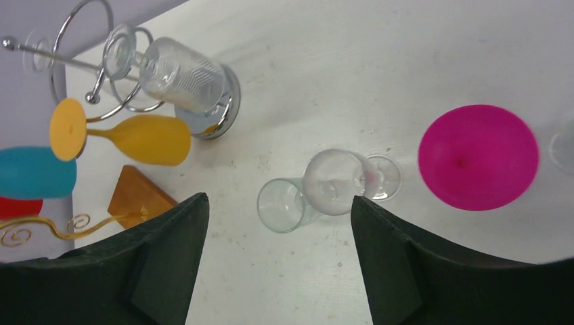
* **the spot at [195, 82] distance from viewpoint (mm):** 326
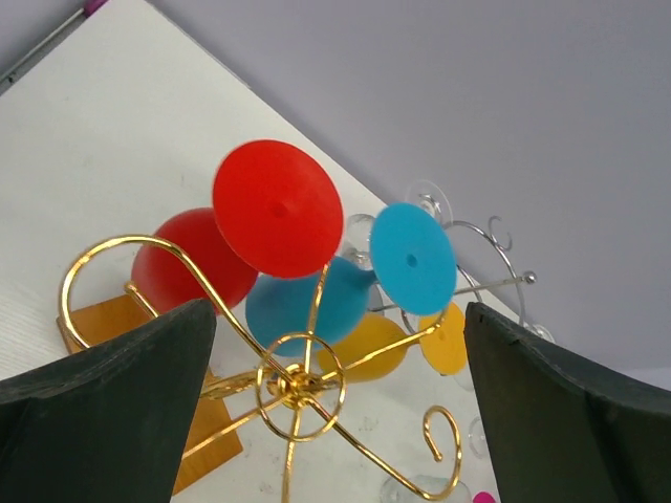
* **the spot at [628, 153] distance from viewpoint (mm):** 555
